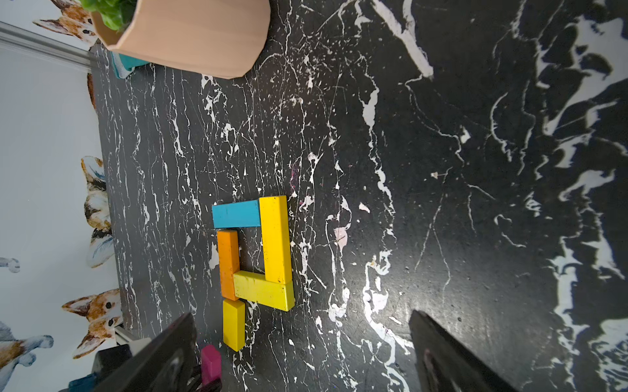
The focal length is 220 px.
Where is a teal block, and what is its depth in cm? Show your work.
Pixel: (236, 214)
Opposite edges: (235, 203), (237, 227)
Apparent span = √((237 − 235)² + (227 − 203)²) = 24 px
Actual span ≈ 2.9 cm
Distance = focal length × actual span ÷ apparent span = 220 × 2.9 ÷ 24 = 26.6 cm
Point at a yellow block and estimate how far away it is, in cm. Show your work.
Pixel: (273, 294)
Opposite edges: (260, 303), (266, 280)
Apparent span = √((266 − 260)² + (303 − 280)²) = 24 px
Actual span ≈ 3.0 cm
Distance = focal length × actual span ÷ apparent span = 220 × 3.0 ÷ 24 = 27.5 cm
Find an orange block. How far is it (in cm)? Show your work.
Pixel: (227, 236)
Opposite edges: (227, 230), (231, 299)
Apparent span = √((231 − 227)² + (299 − 230)²) = 69 px
Actual span ≈ 8.9 cm
Distance = focal length × actual span ÷ apparent span = 220 × 8.9 ÷ 69 = 28.4 cm
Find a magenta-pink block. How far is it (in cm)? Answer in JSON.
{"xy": [210, 355], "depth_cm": 28.7}
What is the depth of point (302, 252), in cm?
24.1
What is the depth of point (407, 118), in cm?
17.2
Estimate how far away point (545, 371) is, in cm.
14.0
